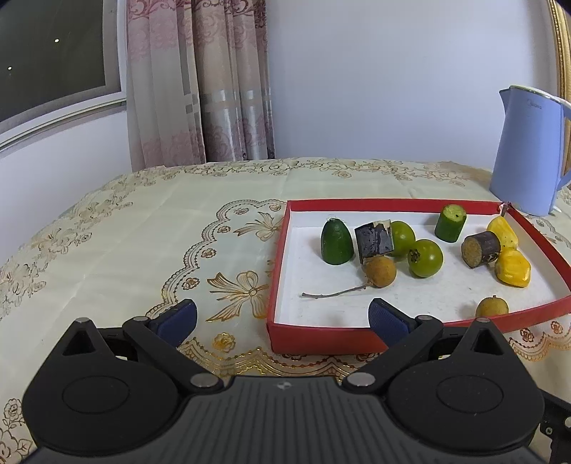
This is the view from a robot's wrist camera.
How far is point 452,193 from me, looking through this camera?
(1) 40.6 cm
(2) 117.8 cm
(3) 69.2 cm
(1)
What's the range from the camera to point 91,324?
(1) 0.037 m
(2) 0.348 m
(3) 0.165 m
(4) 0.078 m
(4)
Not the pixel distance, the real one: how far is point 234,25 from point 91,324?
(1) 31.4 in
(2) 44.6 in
(2)
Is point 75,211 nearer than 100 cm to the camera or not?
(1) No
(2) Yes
(2)
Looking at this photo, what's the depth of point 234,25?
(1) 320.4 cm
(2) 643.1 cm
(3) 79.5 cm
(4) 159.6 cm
(3)
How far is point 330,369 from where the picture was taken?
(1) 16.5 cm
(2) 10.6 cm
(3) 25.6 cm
(1)
